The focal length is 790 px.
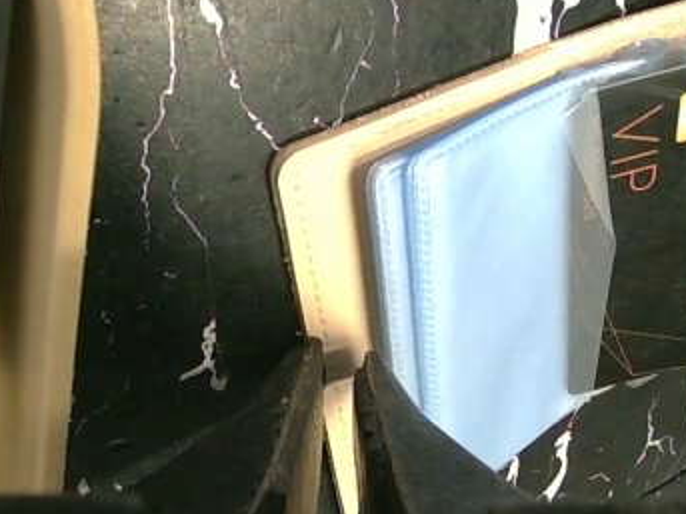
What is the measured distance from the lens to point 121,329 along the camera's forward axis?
0.12 meters

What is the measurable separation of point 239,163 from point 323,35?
0.02 m

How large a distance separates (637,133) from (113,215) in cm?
9.9

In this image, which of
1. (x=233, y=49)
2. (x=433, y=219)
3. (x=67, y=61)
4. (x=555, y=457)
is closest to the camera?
(x=67, y=61)

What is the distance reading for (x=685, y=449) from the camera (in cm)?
27.6

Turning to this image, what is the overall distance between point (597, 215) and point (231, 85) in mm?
85

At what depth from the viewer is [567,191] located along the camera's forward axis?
0.15 m

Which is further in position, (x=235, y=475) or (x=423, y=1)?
(x=423, y=1)

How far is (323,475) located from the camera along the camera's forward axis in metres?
0.17

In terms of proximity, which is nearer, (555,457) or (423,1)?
(423,1)

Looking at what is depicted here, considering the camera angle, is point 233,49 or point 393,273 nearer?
point 233,49

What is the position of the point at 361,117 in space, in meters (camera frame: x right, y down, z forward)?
(0.003, -0.023, 0.128)

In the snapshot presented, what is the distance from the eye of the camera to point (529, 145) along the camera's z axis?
0.465ft

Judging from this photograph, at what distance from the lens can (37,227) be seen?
0.288ft

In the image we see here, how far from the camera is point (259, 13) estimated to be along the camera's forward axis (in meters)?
0.11

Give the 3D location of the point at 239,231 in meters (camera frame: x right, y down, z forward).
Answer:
(-0.017, -0.004, 0.127)

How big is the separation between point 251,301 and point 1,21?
72 mm

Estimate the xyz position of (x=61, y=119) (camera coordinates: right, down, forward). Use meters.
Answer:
(-0.029, -0.014, 0.081)

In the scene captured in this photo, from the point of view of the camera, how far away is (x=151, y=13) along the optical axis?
0.336 feet

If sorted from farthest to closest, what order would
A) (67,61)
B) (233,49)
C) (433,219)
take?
(433,219) > (233,49) > (67,61)

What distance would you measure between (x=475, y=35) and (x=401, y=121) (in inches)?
0.78

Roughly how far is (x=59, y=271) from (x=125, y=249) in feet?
0.09

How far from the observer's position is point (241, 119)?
117mm
